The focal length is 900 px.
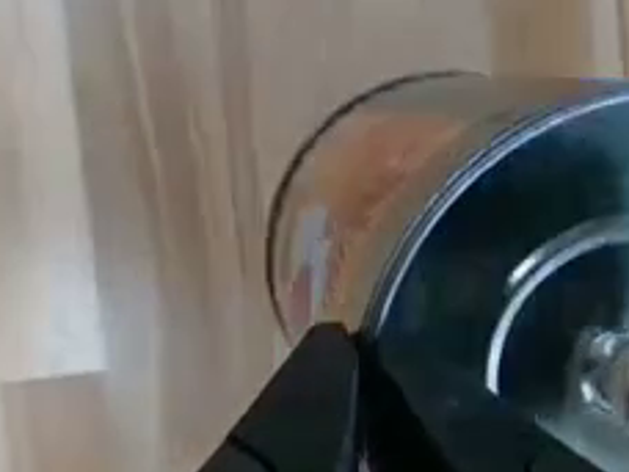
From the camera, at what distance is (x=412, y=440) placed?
79mm

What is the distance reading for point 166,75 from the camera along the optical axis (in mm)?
263

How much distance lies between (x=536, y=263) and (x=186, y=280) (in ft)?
0.51

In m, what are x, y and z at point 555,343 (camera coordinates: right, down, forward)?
(0.037, 0.016, 0.138)

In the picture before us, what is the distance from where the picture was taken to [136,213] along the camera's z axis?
0.871ft

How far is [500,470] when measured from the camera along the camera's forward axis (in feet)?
0.23

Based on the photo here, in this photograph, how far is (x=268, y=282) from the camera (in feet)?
0.91

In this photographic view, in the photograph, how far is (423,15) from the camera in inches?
10.91

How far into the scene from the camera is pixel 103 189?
0.26m

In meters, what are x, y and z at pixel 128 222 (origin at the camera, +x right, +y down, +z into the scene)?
(-0.056, -0.004, 0.266)

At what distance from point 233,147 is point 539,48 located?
0.10 meters

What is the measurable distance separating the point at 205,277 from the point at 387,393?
189mm

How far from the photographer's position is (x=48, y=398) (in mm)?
266

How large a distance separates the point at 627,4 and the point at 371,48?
0.09 meters

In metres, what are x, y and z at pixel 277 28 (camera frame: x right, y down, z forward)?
(-0.011, -0.063, 0.269)

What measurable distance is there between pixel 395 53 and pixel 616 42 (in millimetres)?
74

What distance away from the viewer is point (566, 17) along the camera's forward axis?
287mm
